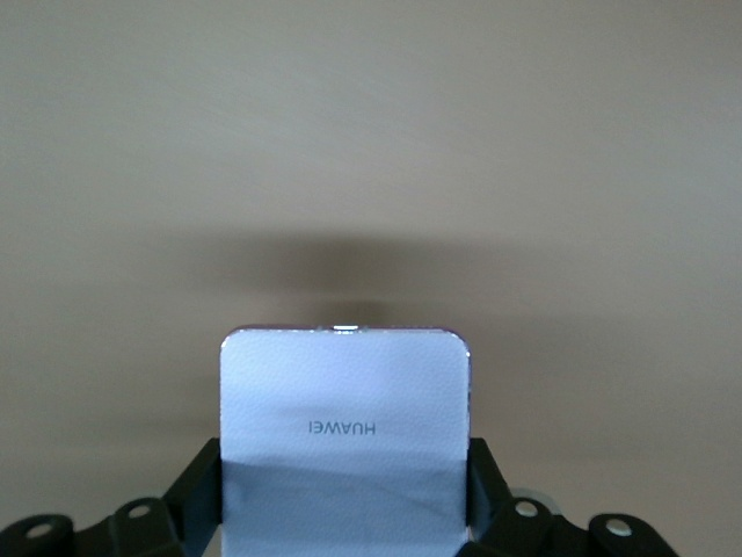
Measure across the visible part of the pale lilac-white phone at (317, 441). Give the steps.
Physical span ≈ 7.0 cm
Endpoints: (220, 441), (467, 441)
Span in the image = 467 − 220 = 247 px
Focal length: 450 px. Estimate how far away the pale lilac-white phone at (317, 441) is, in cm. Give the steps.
Depth = focal length × physical span ÷ span in the image = 450 × 7.0 ÷ 247 = 12.8 cm
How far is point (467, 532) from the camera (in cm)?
12.8
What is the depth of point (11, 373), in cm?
23.6
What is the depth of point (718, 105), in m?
0.237
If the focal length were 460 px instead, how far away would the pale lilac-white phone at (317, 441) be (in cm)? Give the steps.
Depth = focal length × physical span ÷ span in the image = 460 × 7.0 ÷ 247 = 13.0 cm
